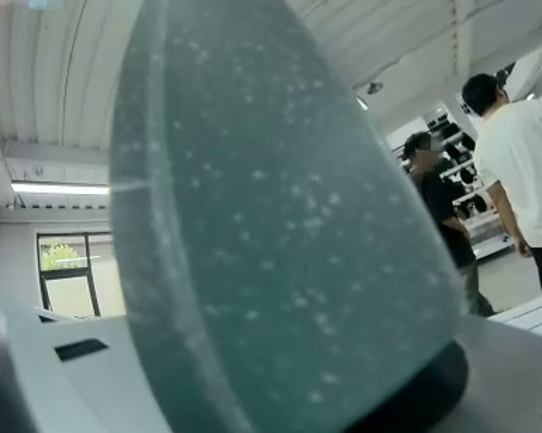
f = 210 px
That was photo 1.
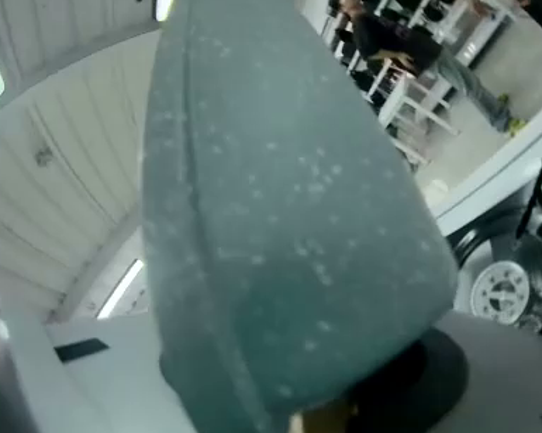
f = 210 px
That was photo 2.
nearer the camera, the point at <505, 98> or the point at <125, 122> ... The point at <505, 98>.
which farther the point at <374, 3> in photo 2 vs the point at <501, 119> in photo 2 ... The point at <374, 3> in photo 2.
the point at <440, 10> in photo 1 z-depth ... 1.09 metres.
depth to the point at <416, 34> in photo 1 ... 1.44 metres.
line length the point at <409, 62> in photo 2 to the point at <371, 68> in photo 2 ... 1.68 metres.
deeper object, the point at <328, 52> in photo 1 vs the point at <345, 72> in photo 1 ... The point at <345, 72> in photo 1.
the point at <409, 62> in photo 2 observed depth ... 0.98 metres.
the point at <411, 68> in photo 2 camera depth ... 1.01 metres.
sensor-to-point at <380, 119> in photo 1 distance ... 3.26 metres.
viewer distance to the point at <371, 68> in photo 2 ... 2.25 metres.
